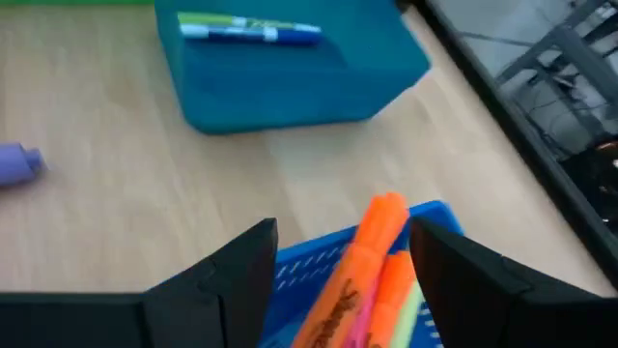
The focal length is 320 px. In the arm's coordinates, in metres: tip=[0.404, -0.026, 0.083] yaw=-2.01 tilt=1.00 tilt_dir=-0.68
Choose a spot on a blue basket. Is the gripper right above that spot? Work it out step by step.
Blue basket: at (307, 260)
Where the gripper would land: (306, 258)
Offset right in the picture ≈ 0.003 m
Offset up in the picture ≈ 0.001 m
Picture right, in the arm's axes = (cos(yaw), sin(yaw)) = (cos(-2.01), sin(-2.01)) = (-0.425, -0.905)
Picture up, in the arm's axes = (-sin(yaw), cos(yaw)) = (0.905, -0.425)
Move = offset right · picture right + offset up · picture up = 0.003 · (-0.425, -0.905) + 0.001 · (0.905, -0.425) = (0.000, -0.003) m
Goal = tip + move = (0.404, -0.026) + (0.000, -0.003) = (0.404, -0.029) m
Distance to move = √(0.000² + (-0.003)²) = 0.003 m
Lined up (within 0.02 m)? 0.003 < 0.02, so yes
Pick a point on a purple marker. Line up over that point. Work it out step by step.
Purple marker: at (20, 160)
Where the gripper would land: (306, 258)
Offset right in the picture ≈ -0.131 m
Offset up in the picture ≈ 0.040 m
Picture right, in the arm's axes = (cos(yaw), sin(yaw)) = (cos(-2.01), sin(-2.01)) = (-0.425, -0.905)
Picture up, in the arm's axes = (-sin(yaw), cos(yaw)) = (0.905, -0.425)
Move = offset right · picture right + offset up · picture up = -0.131 · (-0.425, -0.905) + 0.040 · (0.905, -0.425) = (0.092, 0.102) m
Goal = tip + move = (0.404, -0.026) + (0.092, 0.102) = (0.496, 0.076) m
Distance to move = √(0.092² + 0.102²) = 0.137 m
Lined up to begin with (within 0.02 m)? 0.137 ≥ 0.02, so no
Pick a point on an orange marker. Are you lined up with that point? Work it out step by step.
Orange marker: at (329, 322)
Where the gripper would land: (306, 258)
Offset right in the picture ≈ 0.012 m
Offset up in the picture ≈ -0.024 m
Picture right, in the arm's axes = (cos(yaw), sin(yaw)) = (cos(-2.01), sin(-2.01)) = (-0.425, -0.905)
Picture up, in the arm's axes = (-sin(yaw), cos(yaw)) = (0.905, -0.425)
Move = offset right · picture right + offset up · picture up = 0.012 · (-0.425, -0.905) + (-0.024) · (0.905, -0.425) = (-0.027, -0.001) m
Goal = tip + move = (0.404, -0.026) + (-0.027, -0.001) = (0.377, -0.027) m
Distance to move = √((-0.027)² + (-0.001)²) = 0.027 m
Lined up (within 0.02 m)? 0.027 ≥ 0.02, so no
